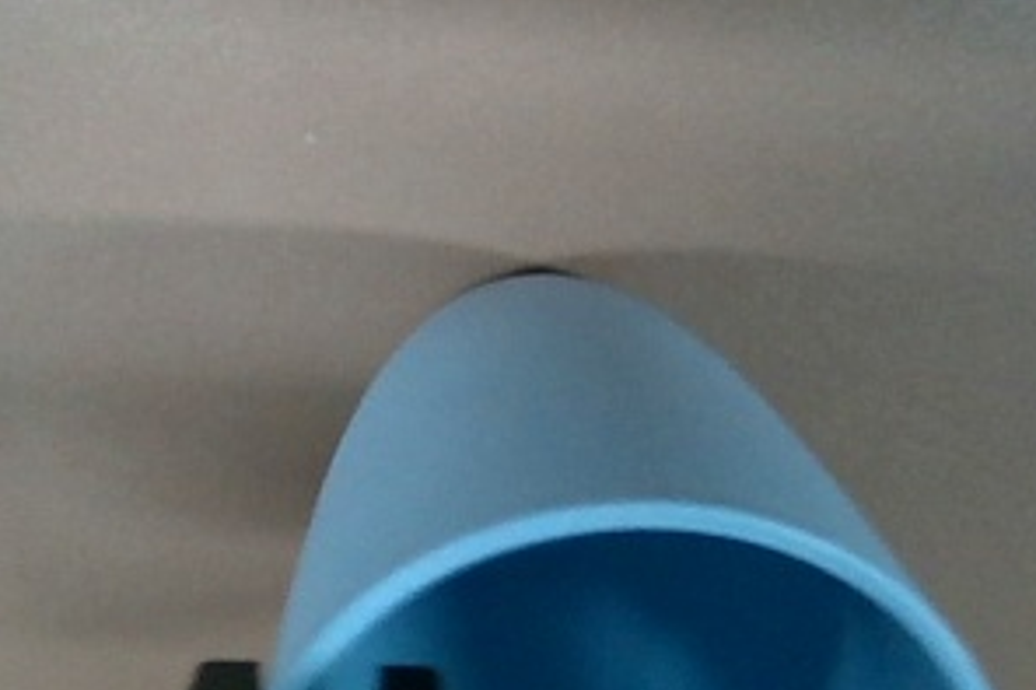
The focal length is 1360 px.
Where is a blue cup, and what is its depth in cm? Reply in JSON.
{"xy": [687, 656], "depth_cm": 20.6}
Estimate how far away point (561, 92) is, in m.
0.215
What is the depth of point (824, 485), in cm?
15.2
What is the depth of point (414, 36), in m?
0.213
